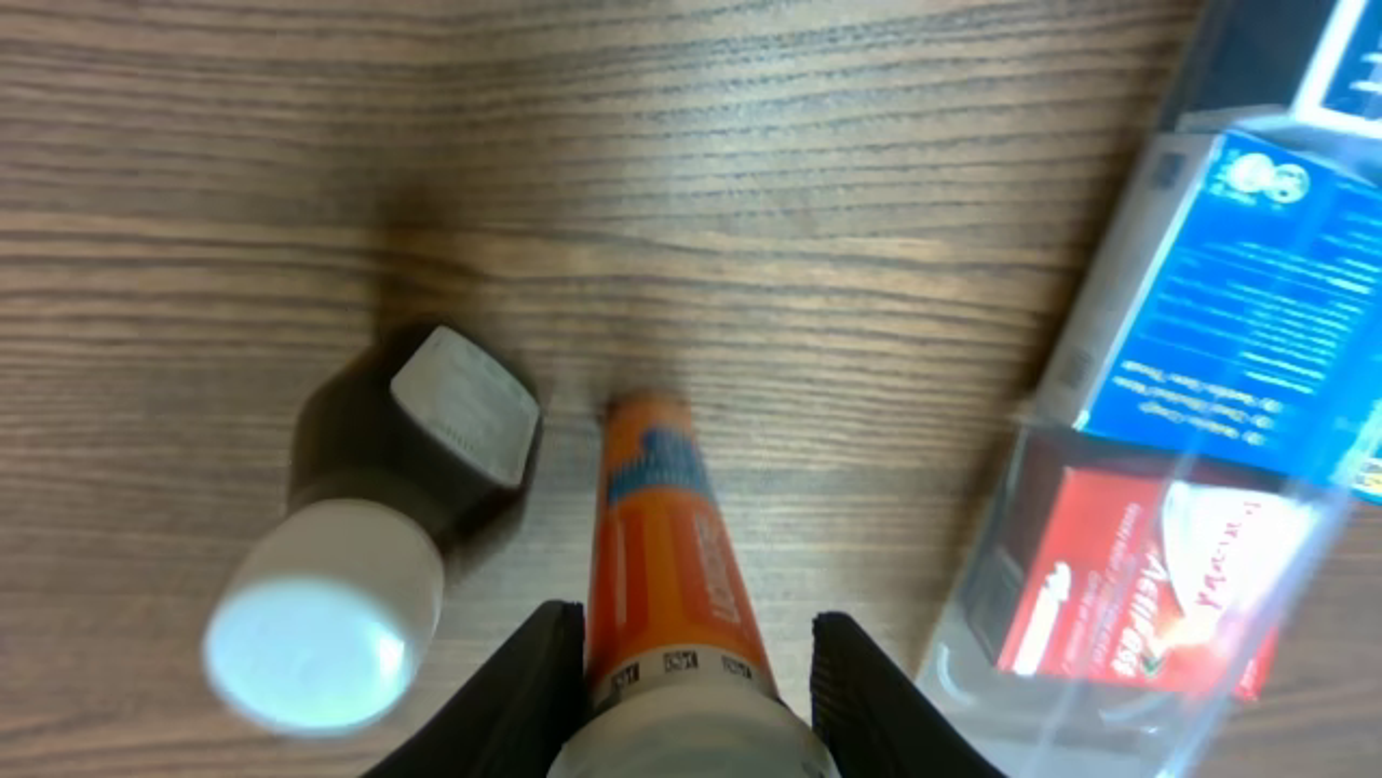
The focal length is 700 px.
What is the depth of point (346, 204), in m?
0.18
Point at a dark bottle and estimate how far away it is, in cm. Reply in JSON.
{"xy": [415, 441], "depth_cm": 13.4}
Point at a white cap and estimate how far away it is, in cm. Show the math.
Position in the image: (329, 608)
Edges: (238, 573), (417, 662)
Size in the image = sqrt((417 - 238)^2 + (662 - 573)^2) = 200 px
Real size ≈ 2.8 cm
Distance from the camera = focal length * real size / size in the image = 700 * 2.8 / 200 = 9.8 cm
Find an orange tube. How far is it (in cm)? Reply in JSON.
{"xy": [674, 627], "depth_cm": 8.9}
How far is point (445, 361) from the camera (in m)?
0.17
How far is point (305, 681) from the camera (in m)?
0.10
